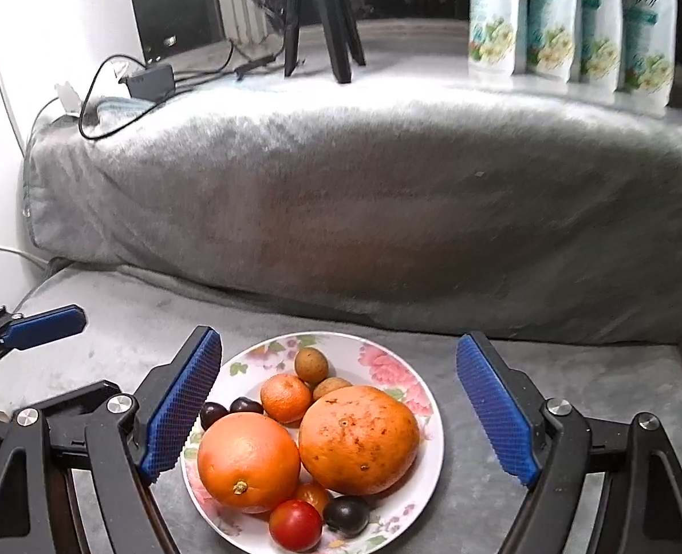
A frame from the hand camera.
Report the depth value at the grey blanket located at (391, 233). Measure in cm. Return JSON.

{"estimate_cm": 23.9}

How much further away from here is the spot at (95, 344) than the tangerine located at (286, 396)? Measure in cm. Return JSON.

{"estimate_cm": 8.6}

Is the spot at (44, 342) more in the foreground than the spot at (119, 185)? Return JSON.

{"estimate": true}

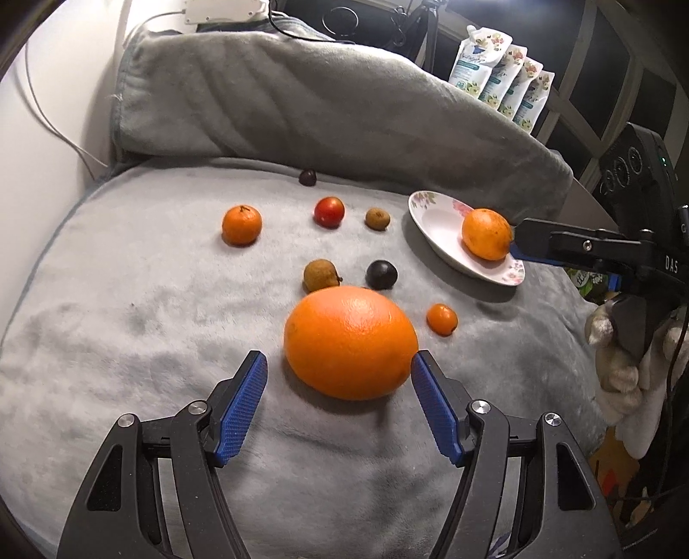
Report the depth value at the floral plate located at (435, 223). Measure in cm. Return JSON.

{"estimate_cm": 33.5}

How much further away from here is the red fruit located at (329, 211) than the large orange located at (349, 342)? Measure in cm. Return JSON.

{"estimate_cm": 14.0}

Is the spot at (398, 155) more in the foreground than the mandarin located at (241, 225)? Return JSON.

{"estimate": false}

